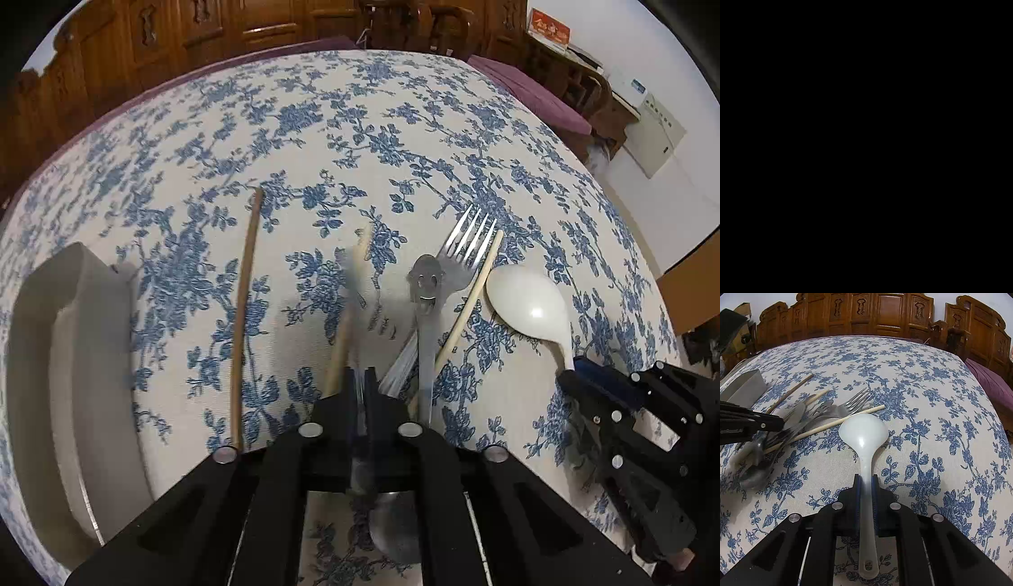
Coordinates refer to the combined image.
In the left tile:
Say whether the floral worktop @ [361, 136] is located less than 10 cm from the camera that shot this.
no

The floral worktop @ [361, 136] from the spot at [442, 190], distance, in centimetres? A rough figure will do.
around 9 cm

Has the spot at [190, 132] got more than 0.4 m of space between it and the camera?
no

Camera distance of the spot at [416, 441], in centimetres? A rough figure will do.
around 7 cm

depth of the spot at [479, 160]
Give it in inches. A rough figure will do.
around 9 in

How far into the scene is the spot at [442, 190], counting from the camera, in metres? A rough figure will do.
around 0.19 m

